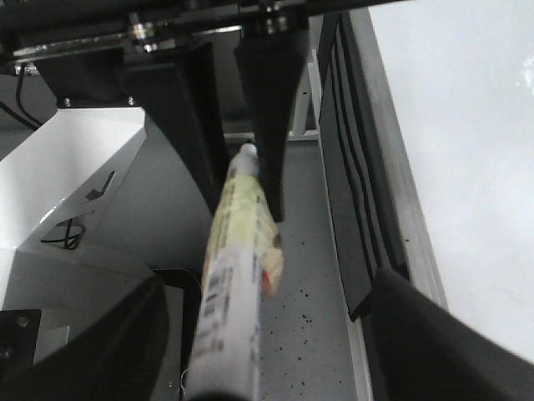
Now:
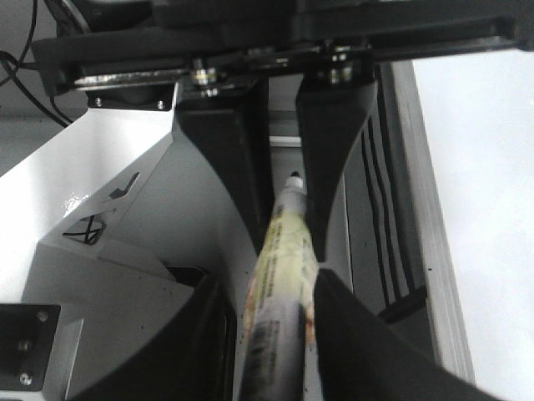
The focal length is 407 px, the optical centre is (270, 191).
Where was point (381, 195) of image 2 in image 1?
[359, 177]
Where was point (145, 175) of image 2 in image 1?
[121, 173]
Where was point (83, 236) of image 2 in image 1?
[62, 243]
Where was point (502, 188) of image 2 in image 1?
[471, 153]
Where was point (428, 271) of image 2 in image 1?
[405, 241]
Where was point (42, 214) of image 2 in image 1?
[18, 220]
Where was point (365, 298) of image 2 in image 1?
[351, 282]
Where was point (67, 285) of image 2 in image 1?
[48, 291]
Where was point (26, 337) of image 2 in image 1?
[7, 345]
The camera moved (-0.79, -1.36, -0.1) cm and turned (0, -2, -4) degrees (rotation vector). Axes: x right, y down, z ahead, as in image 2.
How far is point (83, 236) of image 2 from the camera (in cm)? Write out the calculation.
Match in image 1: (62, 243)
Lens distortion: small
Corrected for the turn = (62, 243) rotated by (0, 2, 4) degrees = (77, 228)
Shift in y = 228 - 236 = -8 px, too small to triangulate
Depth by eye: about 57.8 cm
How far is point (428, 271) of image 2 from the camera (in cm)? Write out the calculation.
Match in image 1: (405, 241)
Lens distortion: small
Corrected for the turn = (405, 241) rotated by (0, 2, 4) degrees = (417, 252)
Shift in y = 252 - 271 = -19 px
Pixels from centre = 252 - 191 = 61 px
Depth = (focal length * move down - pixels from centre * move ahead) / shift = (407 * (-1.36) - 61 * (-0.1)) / (-19) = (-553.52 - (-6.1)) / (-19) = -547.42 / (-19) = 28.8 cm
